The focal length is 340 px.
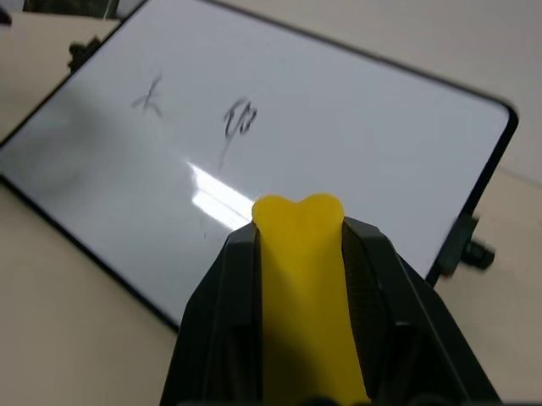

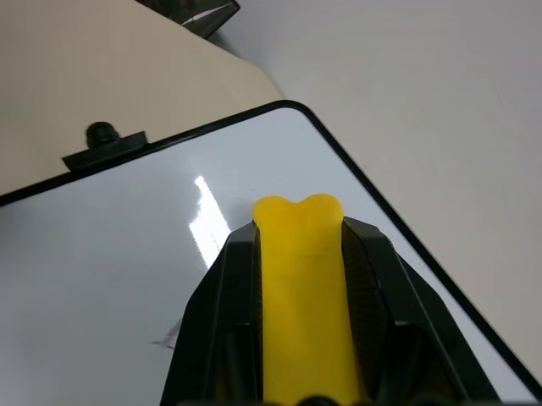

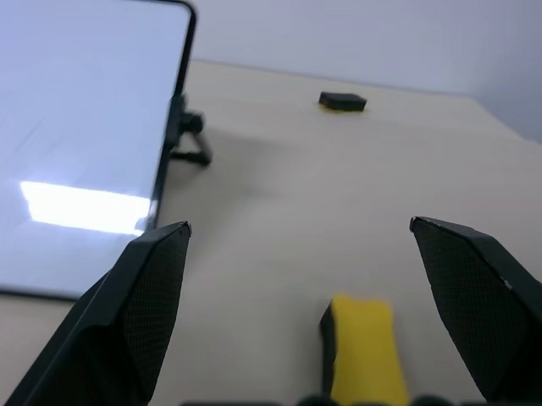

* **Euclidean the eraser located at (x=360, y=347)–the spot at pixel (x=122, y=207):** 15 cm
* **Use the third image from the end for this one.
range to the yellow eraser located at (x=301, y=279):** 9 cm
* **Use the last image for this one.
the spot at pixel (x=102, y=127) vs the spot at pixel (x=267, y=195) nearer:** The spot at pixel (x=102, y=127)
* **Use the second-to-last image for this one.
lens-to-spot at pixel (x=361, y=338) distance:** 7 cm
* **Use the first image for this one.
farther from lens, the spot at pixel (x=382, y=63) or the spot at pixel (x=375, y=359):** The spot at pixel (x=382, y=63)
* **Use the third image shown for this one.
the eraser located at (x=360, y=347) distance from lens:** 16 cm
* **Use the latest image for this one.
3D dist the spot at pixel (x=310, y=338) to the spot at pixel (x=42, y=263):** 15 cm
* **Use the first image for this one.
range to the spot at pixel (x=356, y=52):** 21 cm
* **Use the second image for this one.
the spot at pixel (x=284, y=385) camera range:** 7 cm
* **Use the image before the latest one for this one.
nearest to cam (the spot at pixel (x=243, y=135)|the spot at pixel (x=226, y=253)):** The spot at pixel (x=226, y=253)
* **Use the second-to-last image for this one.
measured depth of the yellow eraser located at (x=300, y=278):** 9 cm
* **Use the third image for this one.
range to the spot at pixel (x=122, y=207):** 19 cm
